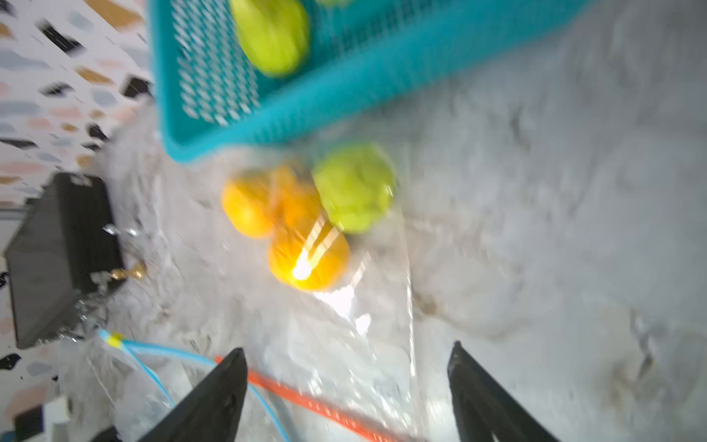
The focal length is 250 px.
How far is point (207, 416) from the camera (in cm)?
6.9
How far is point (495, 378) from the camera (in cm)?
19.3
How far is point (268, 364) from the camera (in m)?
0.291
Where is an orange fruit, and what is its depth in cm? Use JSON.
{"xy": [310, 251], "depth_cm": 20.7}
